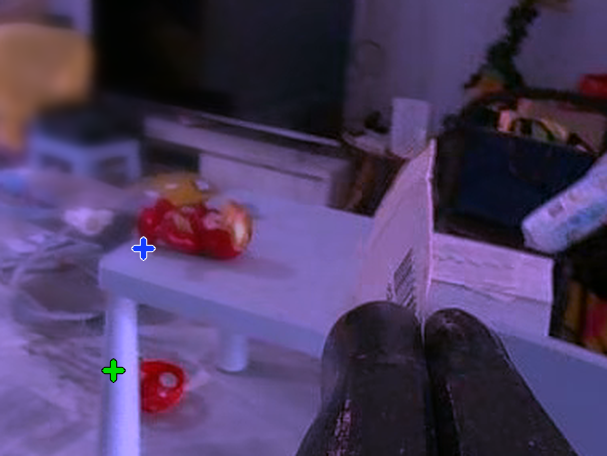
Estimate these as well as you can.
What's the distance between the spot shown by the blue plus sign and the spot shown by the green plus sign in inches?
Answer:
approx. 8.5 inches
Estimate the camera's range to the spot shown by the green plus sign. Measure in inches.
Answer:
approx. 44.8 inches
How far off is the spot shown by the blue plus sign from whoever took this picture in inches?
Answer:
approx. 44.7 inches
